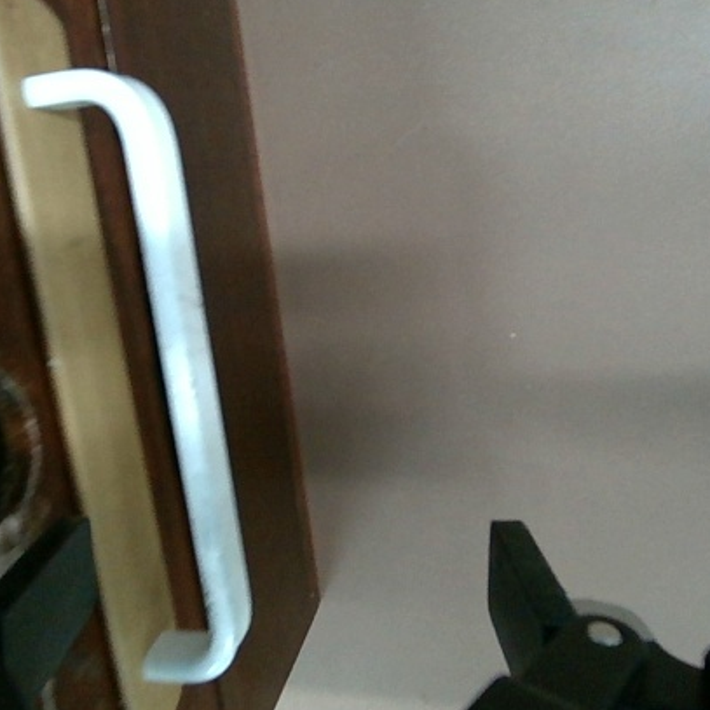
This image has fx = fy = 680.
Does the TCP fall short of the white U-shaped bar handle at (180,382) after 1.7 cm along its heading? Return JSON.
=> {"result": false}
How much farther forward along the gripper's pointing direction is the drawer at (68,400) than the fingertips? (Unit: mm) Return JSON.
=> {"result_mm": 6}
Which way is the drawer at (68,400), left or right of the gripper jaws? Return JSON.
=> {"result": "left"}
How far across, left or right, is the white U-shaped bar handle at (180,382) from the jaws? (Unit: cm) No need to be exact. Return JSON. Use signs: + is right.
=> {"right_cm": -3}
